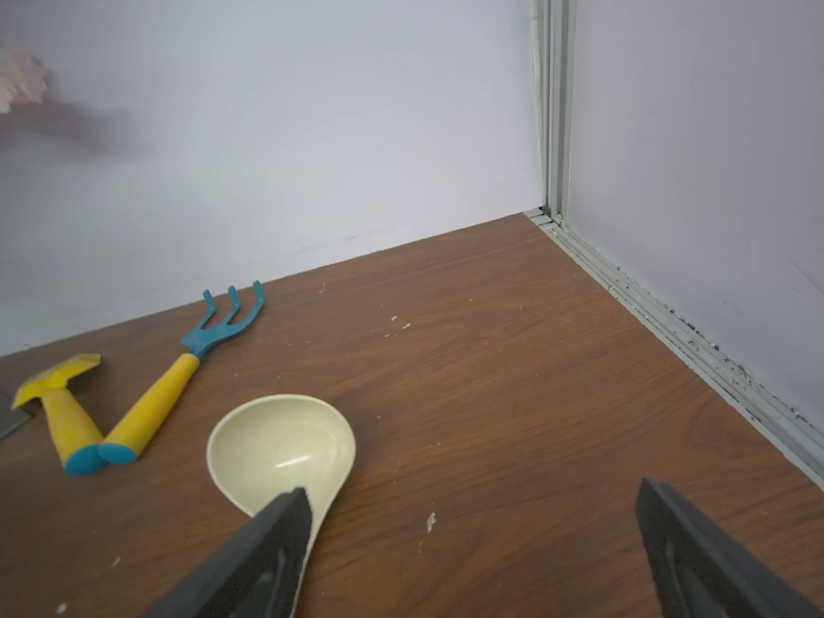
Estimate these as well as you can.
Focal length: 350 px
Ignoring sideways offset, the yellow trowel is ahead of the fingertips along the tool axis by 15.0 centimetres.
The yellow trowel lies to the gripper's left.
